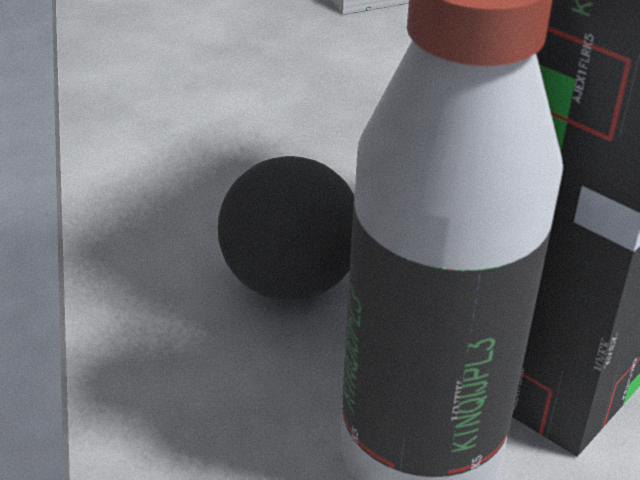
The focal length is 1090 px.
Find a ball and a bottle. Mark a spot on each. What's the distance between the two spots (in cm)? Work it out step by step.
Ball: pixel (287, 228), depth ≈ 33.9 cm
Bottle: pixel (448, 243), depth ≈ 24.5 cm
Offset across the image ≈ 3.9 cm
Depth offset = 33.9 − 24.5 = 9.4 cm
Straight-line distance = √(offset across the image² + depth offset²) = √(3.9² + 9.4²) = 10.2 cm
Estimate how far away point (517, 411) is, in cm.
33.0
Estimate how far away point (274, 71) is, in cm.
48.6
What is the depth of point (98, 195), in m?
0.414
